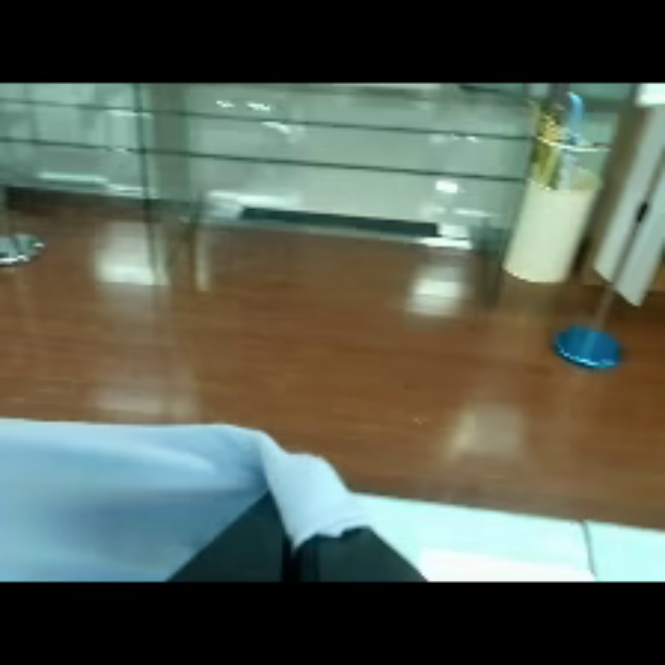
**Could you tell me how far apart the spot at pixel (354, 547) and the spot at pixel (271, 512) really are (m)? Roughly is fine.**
0.03

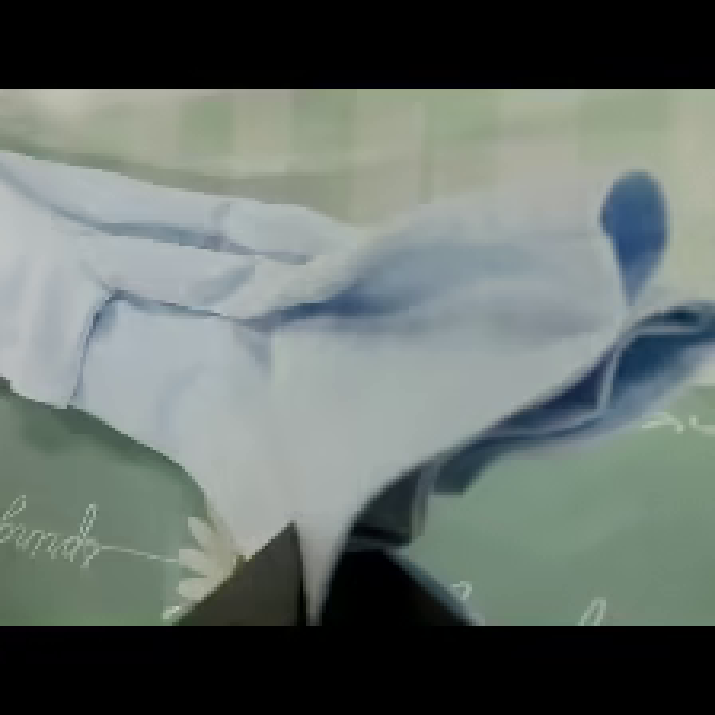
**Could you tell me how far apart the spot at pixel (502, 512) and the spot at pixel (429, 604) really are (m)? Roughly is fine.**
0.23

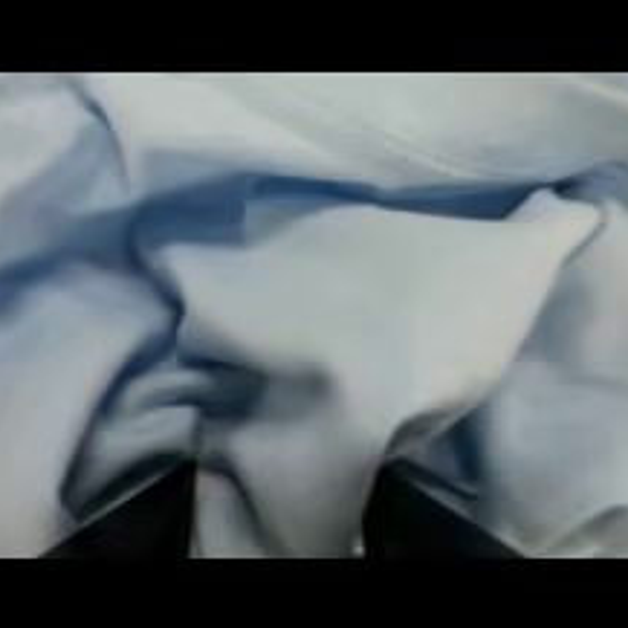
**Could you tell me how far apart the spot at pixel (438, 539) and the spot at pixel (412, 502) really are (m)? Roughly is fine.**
0.02

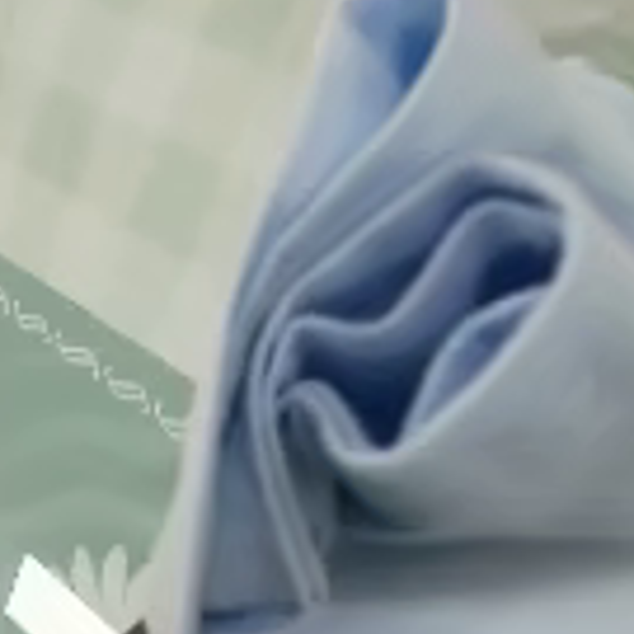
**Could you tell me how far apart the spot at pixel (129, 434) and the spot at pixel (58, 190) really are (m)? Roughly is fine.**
0.12

